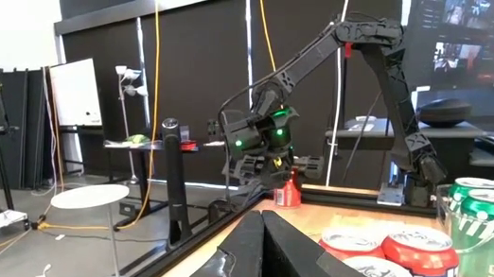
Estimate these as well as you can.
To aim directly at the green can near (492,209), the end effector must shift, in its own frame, down.
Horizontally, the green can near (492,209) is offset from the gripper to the right.
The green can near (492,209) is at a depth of 40 cm.
